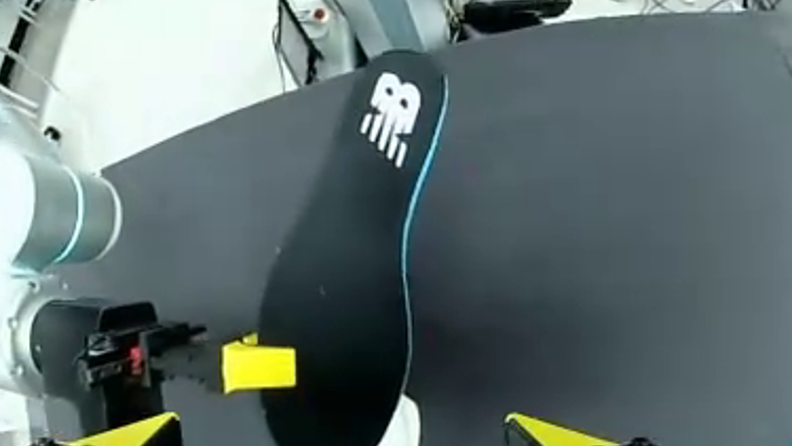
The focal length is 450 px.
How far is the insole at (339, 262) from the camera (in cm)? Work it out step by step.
True size ≈ 7.4 cm
Edges: (277, 254), (406, 272)
Size in the image = √((406 - 277)² + (272 - 254)²) = 130 px
Depth = focal length × true size / size in the image = 450 × 7.4 / 130 = 25.6 cm
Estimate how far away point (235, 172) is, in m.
0.672
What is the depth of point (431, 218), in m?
0.551
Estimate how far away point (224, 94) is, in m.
1.745
